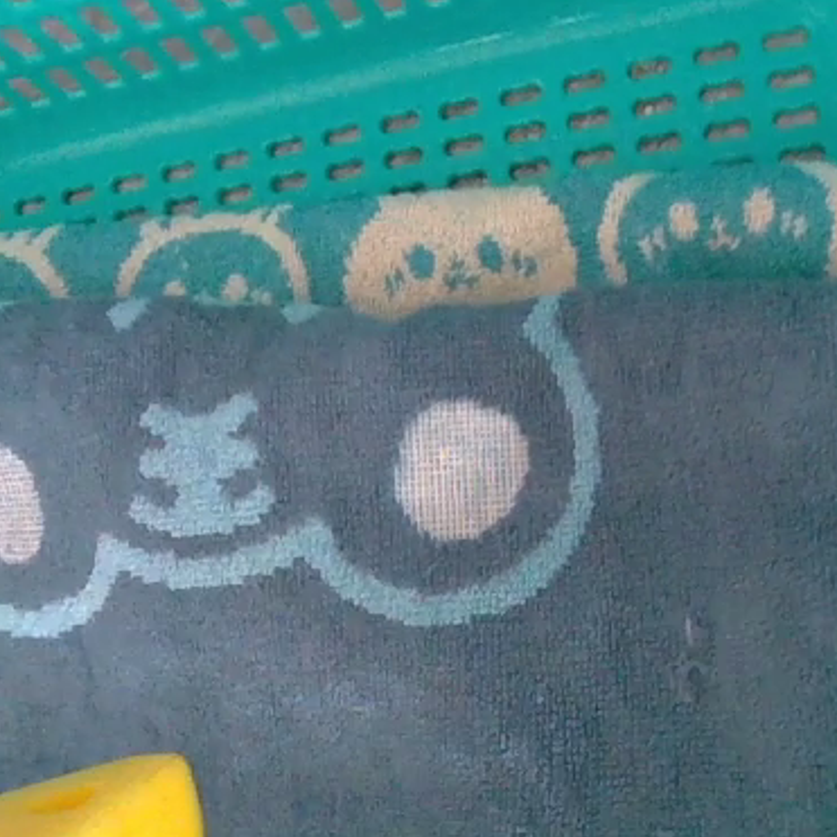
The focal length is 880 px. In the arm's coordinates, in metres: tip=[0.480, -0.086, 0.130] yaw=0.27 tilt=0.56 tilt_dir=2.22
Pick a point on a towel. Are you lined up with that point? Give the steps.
Towel: at (513, 610)
Where the gripper would land: (645, 675)
Gap right in the picture ≈ -0.025 m
Gap up in the picture ≈ 0.012 m
Picture right, in the arm's axes = (cos(yaw), sin(yaw)) = (cos(0.27), sin(0.27)) = (0.964, 0.267)
Picture up, in the arm's axes = (-sin(yaw), cos(yaw)) = (-0.267, 0.964)
Move = gap right × picture right + gap up × picture up = -0.025 × (0.964, 0.267) + 0.012 × (-0.267, 0.964) = (-0.027, 0.005) m
New position = tip + move = (0.480, -0.086) + (-0.027, 0.005) = (0.453, -0.081) m
Distance to move = √((-0.027)² + 0.005²) = 0.027 m
Lined up (within 0.02 m)? 0.027 ≥ 0.02, so no
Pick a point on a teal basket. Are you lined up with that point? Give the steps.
Teal basket: at (32, 73)
Where the gripper would land: (645, 675)
Gap right in the picture ≈ -0.141 m
Gap up in the picture ≈ 0.138 m
Picture right, in the arm's axes = (cos(yaw), sin(yaw)) = (cos(0.27), sin(0.27)) = (0.964, 0.267)
Picture up, in the arm's axes = (-sin(yaw), cos(yaw)) = (-0.267, 0.964)
Move = gap right × picture right + gap up × picture up = -0.141 × (0.964, 0.267) + 0.138 × (-0.267, 0.964) = (-0.173, 0.095) m
New position = tip + move = (0.480, -0.086) + (-0.173, 0.095) = (0.307, 0.009) m
Distance to move = √((-0.173)² + 0.095²) = 0.197 m
Lined up (within 0.02 m)? 0.197 ≥ 0.02, so no
